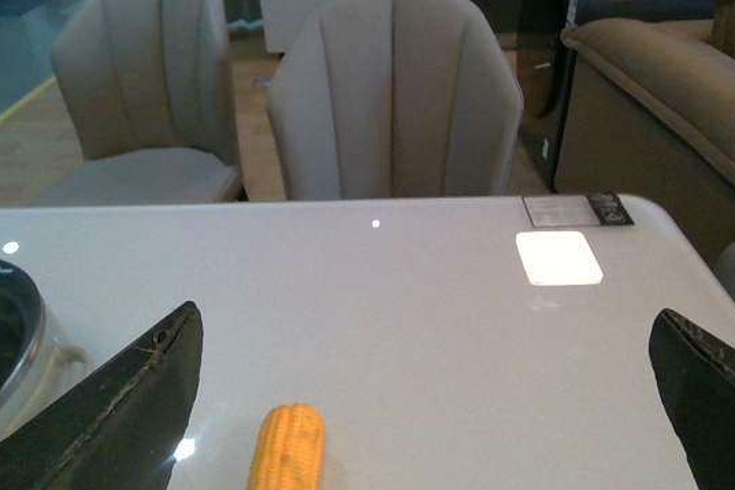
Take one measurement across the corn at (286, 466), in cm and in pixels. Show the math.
Real size ≈ 5.0 cm
Edges: (252, 460), (321, 473)
Size in pixels = √((321 − 252)² + (473 − 460)²) = 70 px
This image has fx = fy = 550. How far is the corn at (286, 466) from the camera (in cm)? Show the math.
Depth = focal length × real size / size in pixels = 550 × 5.0 / 70 = 39.3 cm
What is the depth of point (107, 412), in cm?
7.1
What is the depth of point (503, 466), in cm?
44.4
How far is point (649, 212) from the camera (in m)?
0.761
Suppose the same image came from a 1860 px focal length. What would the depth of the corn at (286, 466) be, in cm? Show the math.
Depth = focal length × real size / size in pixels = 1860 × 5.0 / 70 = 132.9 cm
